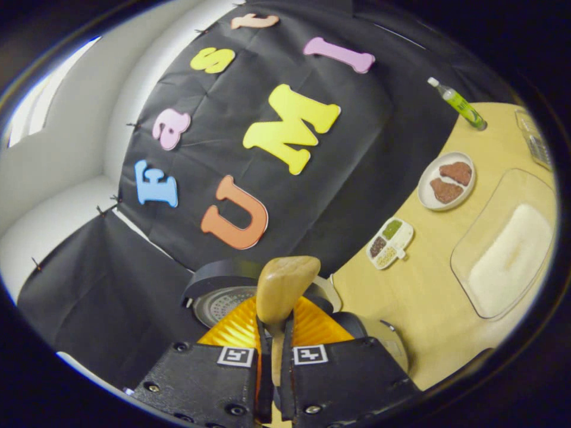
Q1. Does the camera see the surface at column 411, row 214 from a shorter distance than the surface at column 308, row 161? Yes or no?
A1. Yes

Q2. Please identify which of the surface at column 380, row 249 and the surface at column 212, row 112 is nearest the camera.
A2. The surface at column 380, row 249 is nearer the lens.

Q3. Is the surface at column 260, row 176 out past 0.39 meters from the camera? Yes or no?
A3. Yes

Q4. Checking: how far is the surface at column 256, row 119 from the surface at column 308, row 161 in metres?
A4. My estimate is 0.31 meters.

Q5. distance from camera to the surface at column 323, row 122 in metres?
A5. It's about 0.65 meters away.

